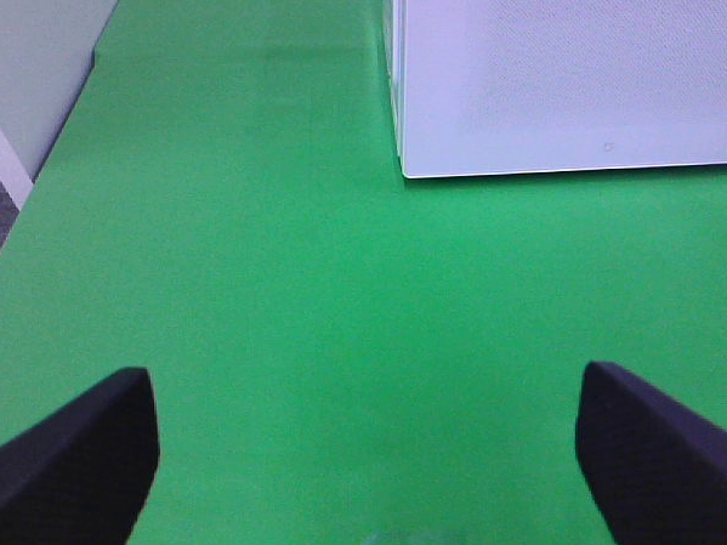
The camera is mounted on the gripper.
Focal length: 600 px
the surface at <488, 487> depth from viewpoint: 378 millimetres
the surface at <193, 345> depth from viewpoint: 454 millimetres
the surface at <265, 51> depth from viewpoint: 717 millimetres
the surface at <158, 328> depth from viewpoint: 465 millimetres
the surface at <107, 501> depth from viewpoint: 102 millimetres
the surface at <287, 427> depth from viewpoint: 409 millimetres
